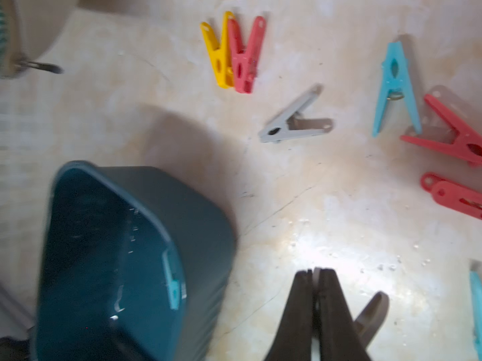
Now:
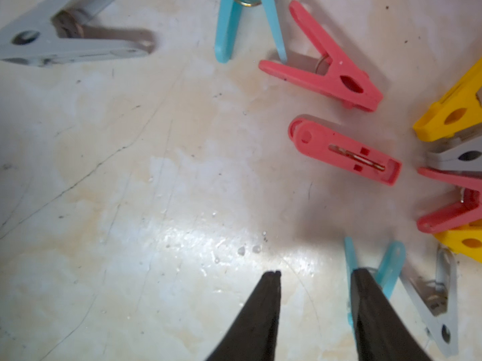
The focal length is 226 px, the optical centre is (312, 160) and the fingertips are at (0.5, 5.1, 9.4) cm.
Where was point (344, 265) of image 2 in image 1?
[470, 296]
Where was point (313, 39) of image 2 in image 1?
[443, 117]
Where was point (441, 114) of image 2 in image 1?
out of view
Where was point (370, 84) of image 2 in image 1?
out of view
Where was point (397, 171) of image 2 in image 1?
out of view
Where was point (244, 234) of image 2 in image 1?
[382, 254]
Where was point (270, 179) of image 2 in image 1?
[404, 216]
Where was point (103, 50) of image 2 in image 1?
[308, 134]
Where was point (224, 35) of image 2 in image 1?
[378, 120]
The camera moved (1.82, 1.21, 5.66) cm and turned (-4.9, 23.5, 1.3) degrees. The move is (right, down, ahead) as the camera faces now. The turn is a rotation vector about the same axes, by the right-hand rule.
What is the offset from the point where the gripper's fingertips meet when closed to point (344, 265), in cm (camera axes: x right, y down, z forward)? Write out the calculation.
Same point in image 1: (470, 296)
Lens distortion: small, but non-square pixels can throw off triangulation
Estimated depth ≈ 12.6 cm
Right of the camera ≈ 1.8 cm
Down from the camera ≈ 5.4 cm
From the fingertips = (right, down, depth) - fingertips = (1.8, 5.4, 12.6) - (0.5, 5.1, 9.4) = (1.3, 0.3, 3.2) cm
Between the fingers? no
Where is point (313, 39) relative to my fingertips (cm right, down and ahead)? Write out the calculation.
Same point in image 1: (443, 117)
Lens distortion: small
Corrected for the turn = (443, 117) rotated by (4.9, -23.5, -1.3) degrees = (338, 102)
Parallax in y = 102 - 39 = 63 px
Pixels from centre = 102 - 160 = -58 px
Depth = (focal length * move down - pixels from centre * move ahead) / parallax = (226 * 1.21 - (-58) * 5.66) / 63 = (273.46 - (-328.28)) / 63 = 601.74 / 63 = 9.6 cm
Right of the camera ≈ 0.0 cm
Down from the camera ≈ -4.8 cm
From the fingertips = (right, down, depth) - fingertips = (0.0, -4.8, 9.6) - (0.5, 5.1, 9.4) = (-0.5, -9.9, 0.2) cm
Between the fingers? no
